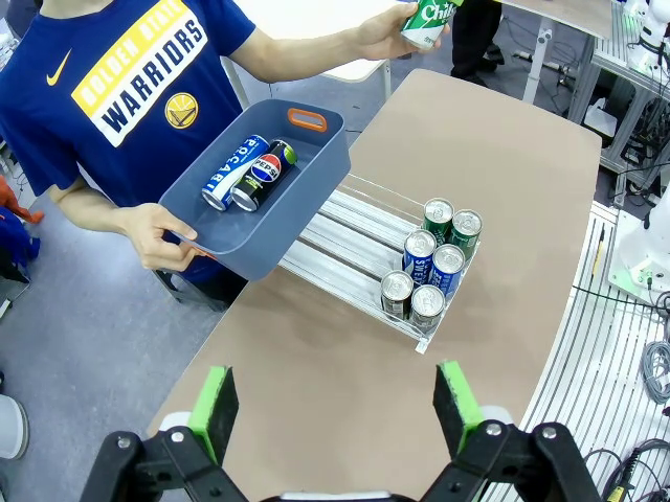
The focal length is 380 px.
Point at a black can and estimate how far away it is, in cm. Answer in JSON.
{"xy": [268, 169], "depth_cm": 55.9}
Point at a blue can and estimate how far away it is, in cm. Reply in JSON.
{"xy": [217, 188], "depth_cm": 55.9}
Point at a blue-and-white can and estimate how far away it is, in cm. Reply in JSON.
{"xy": [447, 258], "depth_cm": 57.6}
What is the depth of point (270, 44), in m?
0.641
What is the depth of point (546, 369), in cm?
71.5
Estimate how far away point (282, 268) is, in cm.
77.0
